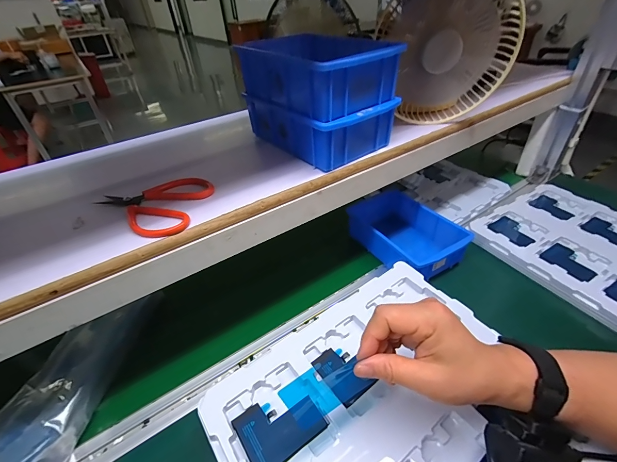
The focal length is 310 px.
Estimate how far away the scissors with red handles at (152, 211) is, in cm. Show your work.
Edges: (95, 203), (204, 179)
Actual size ≈ 12.3 cm
Size in the image = √((204 − 95)² + (203 − 179)²) = 112 px
Distance from the camera = focal length × actual size / size in the image = 310 × 12.3 / 112 = 34.0 cm
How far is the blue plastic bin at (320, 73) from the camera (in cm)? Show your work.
Edges: (240, 68), (397, 81)
Actual size ≈ 20.3 cm
Size in the image = √((397 − 240)² + (81 − 68)²) = 158 px
Distance from the camera = focal length × actual size / size in the image = 310 × 20.3 / 158 = 39.8 cm
